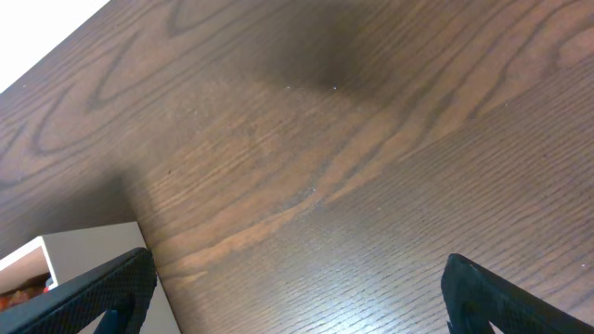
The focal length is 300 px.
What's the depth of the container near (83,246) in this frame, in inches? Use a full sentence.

From the viewpoint of this photo, the container near (83,246) is 10.4 in away.

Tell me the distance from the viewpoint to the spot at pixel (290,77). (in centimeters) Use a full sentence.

The spot at pixel (290,77) sits 29.9 cm from the camera.

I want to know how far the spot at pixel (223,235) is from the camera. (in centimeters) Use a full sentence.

From the viewpoint of this photo, the spot at pixel (223,235) is 30.5 cm away.

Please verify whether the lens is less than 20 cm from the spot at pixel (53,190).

Nope

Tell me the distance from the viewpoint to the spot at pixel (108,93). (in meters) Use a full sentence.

The spot at pixel (108,93) appears at a camera distance of 0.360 m.

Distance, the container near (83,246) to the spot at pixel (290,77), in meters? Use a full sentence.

The distance from the container near (83,246) to the spot at pixel (290,77) is 0.244 m.

